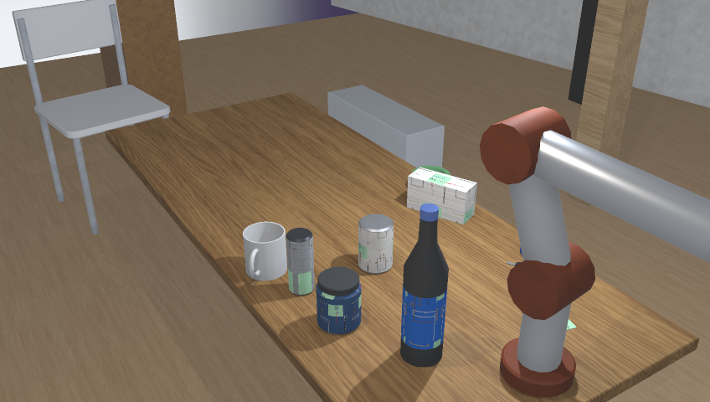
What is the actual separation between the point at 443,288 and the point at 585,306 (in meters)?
0.388

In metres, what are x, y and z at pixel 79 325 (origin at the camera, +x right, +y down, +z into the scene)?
(-0.938, 0.423, 2.375)

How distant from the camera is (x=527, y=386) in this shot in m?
1.162

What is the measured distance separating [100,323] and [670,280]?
6.751 ft

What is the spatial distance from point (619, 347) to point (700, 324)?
1.303m

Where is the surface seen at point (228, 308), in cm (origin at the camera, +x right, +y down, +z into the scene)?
(-44.3, 37.8, 245.6)

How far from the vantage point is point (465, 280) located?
4.826 ft

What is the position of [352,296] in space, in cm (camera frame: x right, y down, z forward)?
(-0.4, 17.5, 127.8)

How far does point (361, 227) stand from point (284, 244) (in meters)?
0.166

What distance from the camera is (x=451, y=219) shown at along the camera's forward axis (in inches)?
66.36

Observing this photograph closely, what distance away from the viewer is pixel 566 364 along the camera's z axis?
3.901ft

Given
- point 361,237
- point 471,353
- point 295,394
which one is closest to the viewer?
point 471,353

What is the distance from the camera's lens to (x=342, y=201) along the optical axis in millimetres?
1779

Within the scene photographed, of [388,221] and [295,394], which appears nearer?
[388,221]

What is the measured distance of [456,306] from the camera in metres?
1.389

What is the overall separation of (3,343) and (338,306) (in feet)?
5.043

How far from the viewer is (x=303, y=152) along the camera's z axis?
80.42 inches

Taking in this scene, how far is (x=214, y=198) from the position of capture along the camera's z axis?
5.877 ft

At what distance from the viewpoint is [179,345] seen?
2.283 metres

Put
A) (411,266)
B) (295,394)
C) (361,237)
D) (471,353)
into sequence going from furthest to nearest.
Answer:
(295,394) → (361,237) → (471,353) → (411,266)

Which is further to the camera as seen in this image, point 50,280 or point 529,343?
point 50,280

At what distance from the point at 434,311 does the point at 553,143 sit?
0.350 metres
